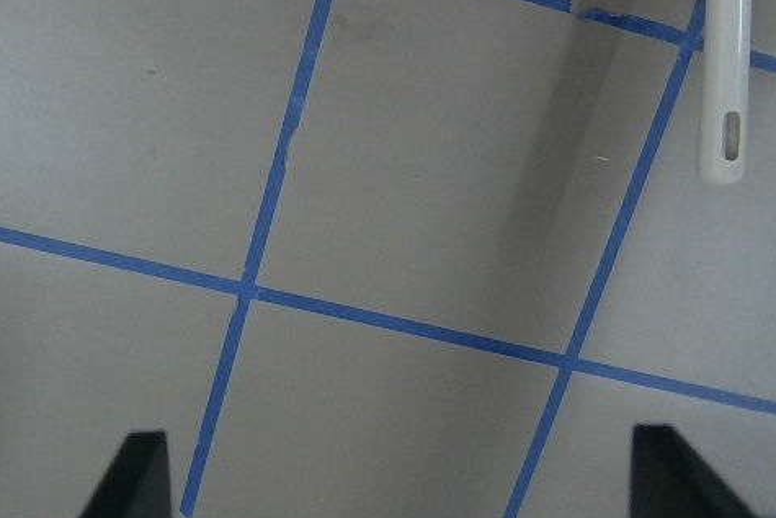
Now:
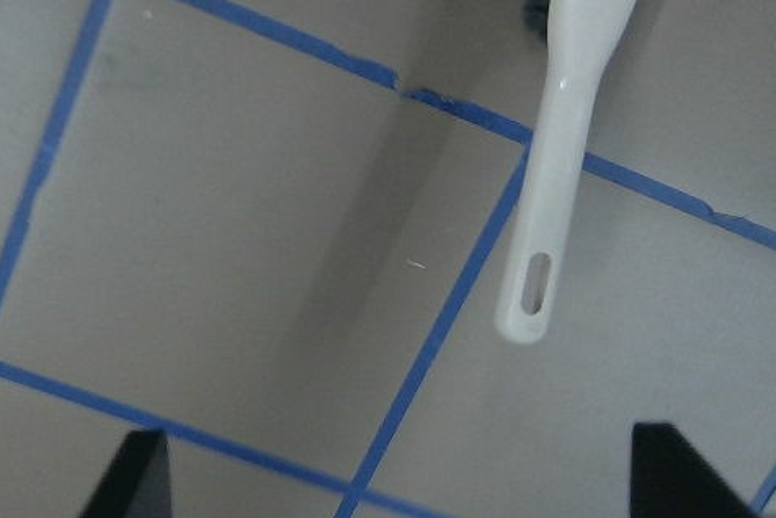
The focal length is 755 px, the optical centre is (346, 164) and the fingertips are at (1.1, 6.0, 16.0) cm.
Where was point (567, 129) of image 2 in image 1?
[734, 12]
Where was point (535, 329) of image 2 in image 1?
[736, 171]
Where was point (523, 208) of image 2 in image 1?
[710, 78]
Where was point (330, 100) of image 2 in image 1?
[519, 29]
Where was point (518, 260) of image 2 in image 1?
[712, 120]
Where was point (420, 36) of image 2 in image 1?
out of view
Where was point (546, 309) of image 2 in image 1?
[741, 157]
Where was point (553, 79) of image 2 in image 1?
out of view
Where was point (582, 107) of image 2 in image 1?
out of view
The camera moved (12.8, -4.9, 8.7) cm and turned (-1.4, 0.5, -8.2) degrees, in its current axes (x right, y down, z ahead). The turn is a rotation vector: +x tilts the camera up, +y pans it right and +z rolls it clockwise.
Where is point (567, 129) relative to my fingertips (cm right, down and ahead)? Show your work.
Same point in image 1: (734, 12)
Lens distortion: small
Without the rotation = (734, 12) rotated by (1.4, -0.5, 8.2) degrees = (746, 50)
Parallax in x = 746 − 567 = 179 px
Pixels from centre = 746 − 346 = 400 px
Depth = (focal length × move right − pixels from centre × move ahead) ÷ parallax = (755 × 12.8 − 400 × 8.7) ÷ 179 = (9664 − 3480) ÷ 179 = 6184 ÷ 179 = 34.5 cm
Right of the camera = (x − centre x) × depth ÷ focal length = (567 − 346) × 34.5 ÷ 755 = 10.1 cm
Down from the camera = (y − centre y) × depth ÷ focal length = (129 − 164) × 34.5 ÷ 755 = -1.6 cm
Offset = (right, down, depth) − fingertips = (10.1, -1.6, 34.5) − (1.1, 6.0, 16.0) = (9.0, -7.6, 18.5) cm
Between the fingers? no
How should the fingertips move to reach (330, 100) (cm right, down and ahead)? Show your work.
Same point in image 1: (519, 29)
Lens distortion: small
Without the rotation = (519, 29) rotated by (1.4, -0.5, 8.2) degrees = (532, 36)
Parallax in x = 532 − 330 = 202 px
Pixels from centre = 532 − 346 = 186 px
Depth = (focal length × move right − pixels from centre × move ahead) ÷ parallax = (755 × 12.8 − 186 × 8.7) ÷ 202 = (9664 − 1618.2) ÷ 202 = 8045.8 ÷ 202 = 39.8 cm
Right of the camera = (x − centre x) × depth ÷ focal length = (330 − 346) × 39.8 ÷ 755 = -0.8 cm
Down from the camera = (y − centre y) × depth ÷ focal length = (100 − 164) × 39.8 ÷ 755 = -3.4 cm
Offset = (right, down, depth) − fingertips = (-0.8, -3.4, 39.8) − (1.1, 6.0, 16.0) = (-1.9, -9.4, 23.8) cm
Between the fingers? no
